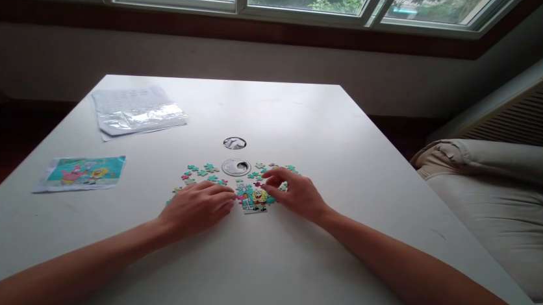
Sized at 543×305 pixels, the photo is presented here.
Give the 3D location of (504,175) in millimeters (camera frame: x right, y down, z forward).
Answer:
(1168, 163, 1183)

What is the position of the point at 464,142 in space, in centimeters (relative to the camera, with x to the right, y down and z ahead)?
(101.6, -5.9, 123.2)

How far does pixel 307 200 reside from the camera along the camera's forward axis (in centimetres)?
33.7

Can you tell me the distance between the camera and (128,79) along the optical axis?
0.71 meters

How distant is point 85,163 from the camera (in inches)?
15.90

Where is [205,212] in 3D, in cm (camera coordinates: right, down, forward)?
(-10.5, 12.8, 30.3)

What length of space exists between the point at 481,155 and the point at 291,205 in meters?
1.30

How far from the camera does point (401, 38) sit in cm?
158.4

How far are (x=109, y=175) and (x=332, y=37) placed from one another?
1.79 meters

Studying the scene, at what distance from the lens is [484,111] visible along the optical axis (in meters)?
1.75

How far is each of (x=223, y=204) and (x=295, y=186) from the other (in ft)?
0.43

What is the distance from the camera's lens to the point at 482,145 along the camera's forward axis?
1.20 meters

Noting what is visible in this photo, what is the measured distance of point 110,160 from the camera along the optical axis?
0.42 m

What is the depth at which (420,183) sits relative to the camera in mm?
542

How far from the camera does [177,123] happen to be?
1.831ft

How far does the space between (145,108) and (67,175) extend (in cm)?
31.8
